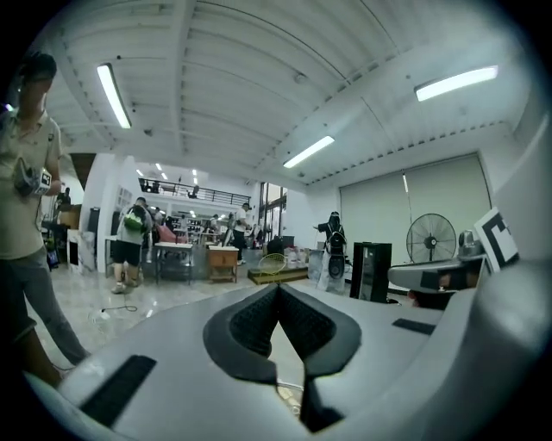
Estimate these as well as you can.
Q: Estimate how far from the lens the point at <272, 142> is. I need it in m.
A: approx. 2.320 meters
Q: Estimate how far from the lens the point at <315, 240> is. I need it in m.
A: approx. 3.874 meters
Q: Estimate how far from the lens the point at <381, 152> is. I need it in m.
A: approx. 2.137 meters
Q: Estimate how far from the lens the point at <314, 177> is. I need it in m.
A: approx. 3.719 meters
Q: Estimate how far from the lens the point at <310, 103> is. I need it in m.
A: approx. 1.408 meters
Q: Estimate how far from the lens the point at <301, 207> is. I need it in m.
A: approx. 4.501 meters
